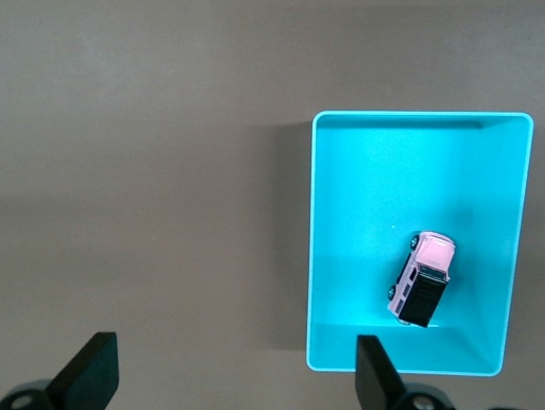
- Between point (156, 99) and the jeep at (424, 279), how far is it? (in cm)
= 43.7
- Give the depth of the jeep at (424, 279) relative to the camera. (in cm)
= 54.4
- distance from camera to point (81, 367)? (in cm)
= 12.4
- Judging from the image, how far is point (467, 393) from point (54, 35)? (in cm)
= 79.7
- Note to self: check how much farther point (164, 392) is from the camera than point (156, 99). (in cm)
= 9.3
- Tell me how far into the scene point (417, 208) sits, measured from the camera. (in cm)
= 57.2
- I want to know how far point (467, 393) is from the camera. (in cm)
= 62.8
